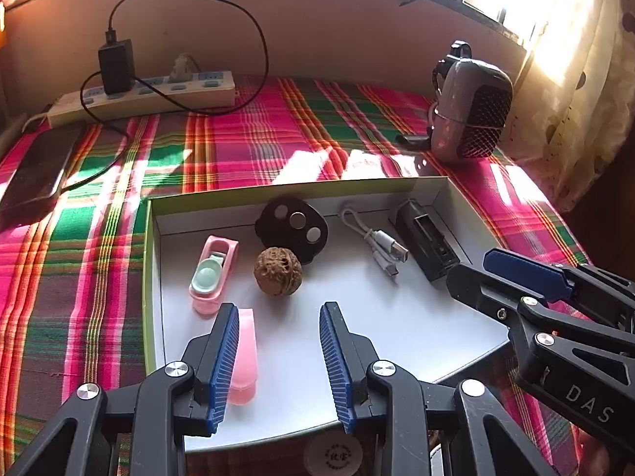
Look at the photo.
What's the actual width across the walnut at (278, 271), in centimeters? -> Around 2.7 centimeters across.
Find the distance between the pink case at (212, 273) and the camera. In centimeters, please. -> I'd estimate 15.9 centimeters.
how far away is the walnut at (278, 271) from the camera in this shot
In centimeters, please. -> About 16.4 centimeters from the camera.
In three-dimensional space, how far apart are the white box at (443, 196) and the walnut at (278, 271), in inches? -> Somewhere around 6.8 inches.
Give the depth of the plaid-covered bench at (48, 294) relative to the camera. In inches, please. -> It's roughly 6.3 inches from the lens.
